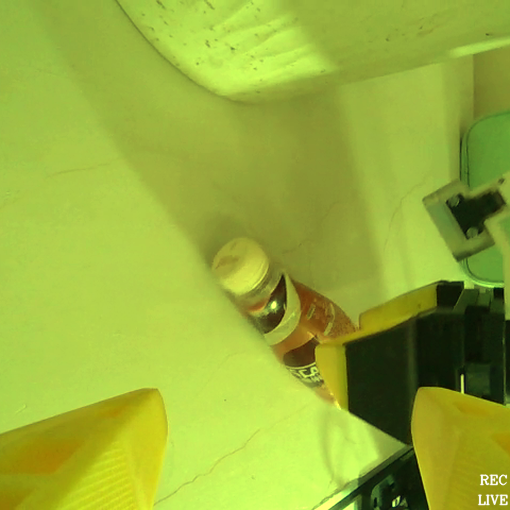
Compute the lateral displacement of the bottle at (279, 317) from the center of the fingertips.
4mm left
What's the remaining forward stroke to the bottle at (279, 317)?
155mm
